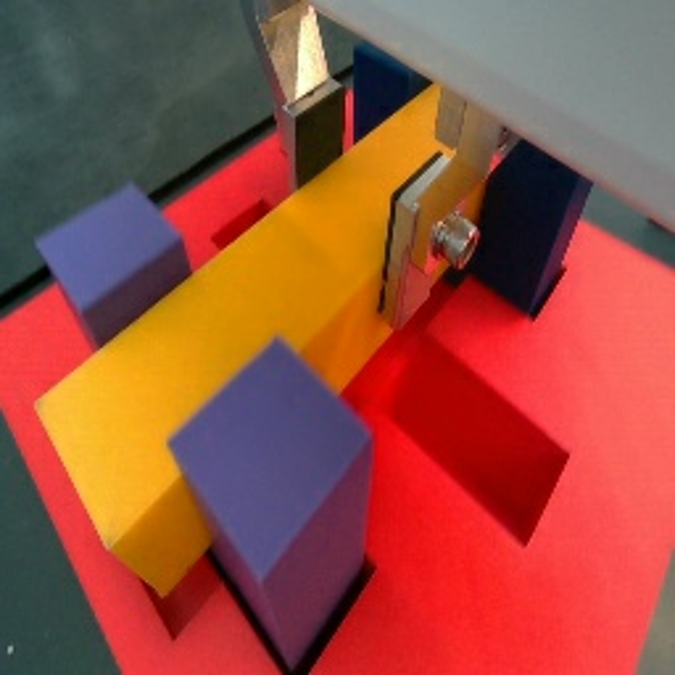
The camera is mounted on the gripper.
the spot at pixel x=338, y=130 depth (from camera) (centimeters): 13.9
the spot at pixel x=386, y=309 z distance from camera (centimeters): 12.9
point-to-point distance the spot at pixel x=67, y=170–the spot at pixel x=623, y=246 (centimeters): 32.8
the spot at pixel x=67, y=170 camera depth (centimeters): 27.3
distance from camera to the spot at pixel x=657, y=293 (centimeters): 17.6
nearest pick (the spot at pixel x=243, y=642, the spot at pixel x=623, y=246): spot at pixel x=243, y=642
